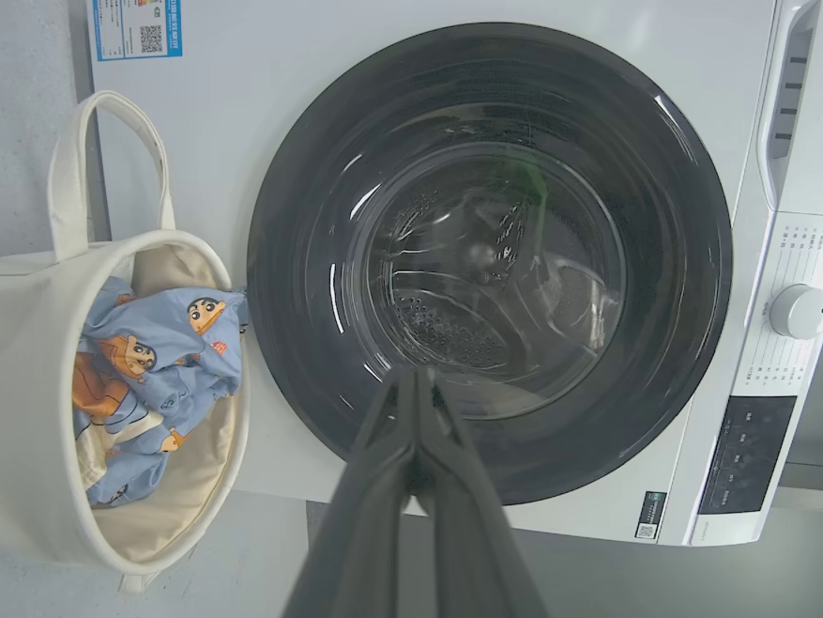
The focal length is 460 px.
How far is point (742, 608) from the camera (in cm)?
131.7
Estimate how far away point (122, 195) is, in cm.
56.2
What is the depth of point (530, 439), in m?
0.56
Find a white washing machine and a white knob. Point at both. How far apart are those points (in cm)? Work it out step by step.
White washing machine: at (524, 193), depth ≈ 52.8 cm
White knob: at (802, 308), depth ≈ 52.8 cm
Gap across the image ≈ 35.3 cm
Depth gap = 52.8 − 52.8 = 0.0 cm
Distance = √(gap across the image² + depth gap²) = √(35.3² + 0.0²) = 35.3 cm
